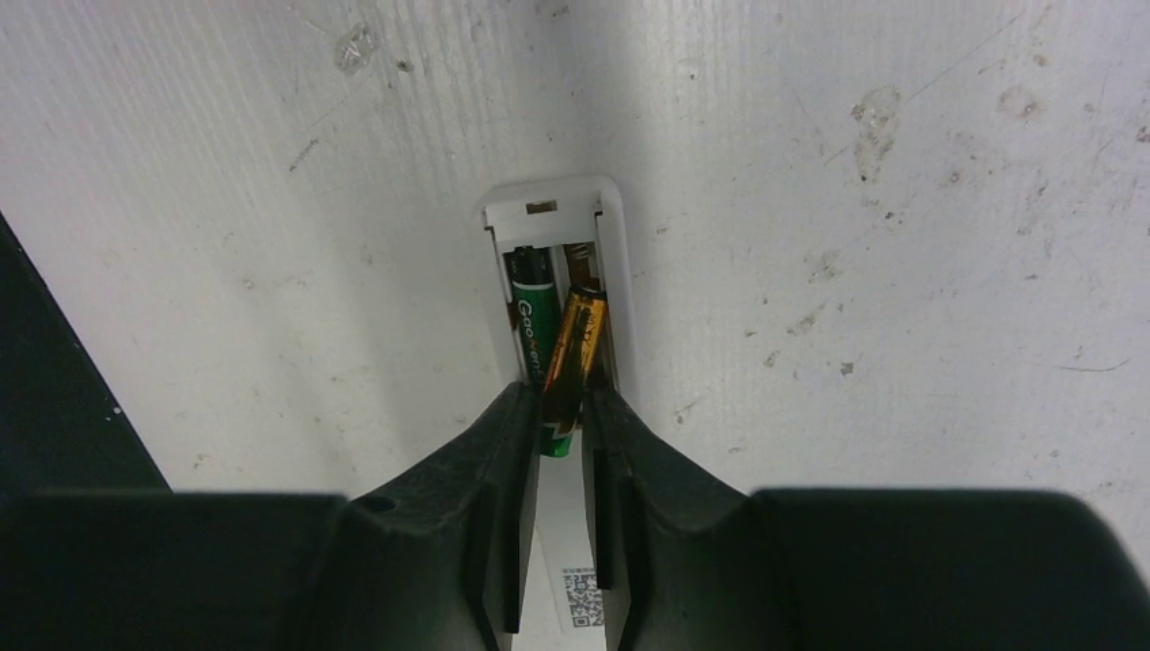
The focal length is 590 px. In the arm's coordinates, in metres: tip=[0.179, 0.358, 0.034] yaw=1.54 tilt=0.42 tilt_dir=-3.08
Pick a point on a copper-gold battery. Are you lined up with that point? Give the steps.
Copper-gold battery: at (585, 312)
Where the gripper would land: (558, 396)
Offset right in the image ≈ 0.006 m
Offset up in the image ≈ 0.025 m
Image right, in the arm's axes = (cos(yaw), sin(yaw)) = (cos(1.54), sin(1.54)) = (0.031, 1.000)
Image up, in the arm's axes = (-sin(yaw), cos(yaw)) = (-1.000, 0.031)
Move = offset right · image right + offset up · image up = 0.006 · (0.031, 1.000) + 0.025 · (-1.000, 0.031) = (-0.025, 0.007) m
Goal = tip + move = (0.179, 0.358) + (-0.025, 0.007) = (0.154, 0.365) m
Length of the move = √((-0.025)² + 0.007²) = 0.026 m
Lined up (within 0.02 m)? 0.026 ≥ 0.02, so no
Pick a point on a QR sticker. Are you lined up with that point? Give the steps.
QR sticker: at (581, 590)
Where the gripper would land: (558, 396)
Offset right in the image ≈ 0.006 m
Offset up in the image ≈ -0.074 m
Image right, in the arm's axes = (cos(yaw), sin(yaw)) = (cos(1.54), sin(1.54)) = (0.031, 1.000)
Image up, in the arm's axes = (-sin(yaw), cos(yaw)) = (-1.000, 0.031)
Move = offset right · image right + offset up · image up = 0.006 · (0.031, 1.000) + (-0.074) · (-1.000, 0.031) = (0.074, 0.004) m
Goal = tip + move = (0.179, 0.358) + (0.074, 0.004) = (0.253, 0.362) m
Length of the move = √(0.074² + 0.004²) = 0.074 m
Lined up (within 0.02 m)? 0.074 ≥ 0.02, so no
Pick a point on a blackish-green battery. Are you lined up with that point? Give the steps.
Blackish-green battery: at (529, 261)
Where the gripper would land: (558, 396)
Offset right in the image ≈ -0.007 m
Offset up in the image ≈ 0.036 m
Image right, in the arm's axes = (cos(yaw), sin(yaw)) = (cos(1.54), sin(1.54)) = (0.031, 1.000)
Image up, in the arm's axes = (-sin(yaw), cos(yaw)) = (-1.000, 0.031)
Move = offset right · image right + offset up · image up = -0.007 · (0.031, 1.000) + 0.036 · (-1.000, 0.031) = (-0.036, -0.006) m
Goal = tip + move = (0.179, 0.358) + (-0.036, -0.006) = (0.143, 0.352) m
Length of the move = √((-0.036)² + (-0.006)²) = 0.036 m
Lined up (within 0.02 m)? 0.036 ≥ 0.02, so no
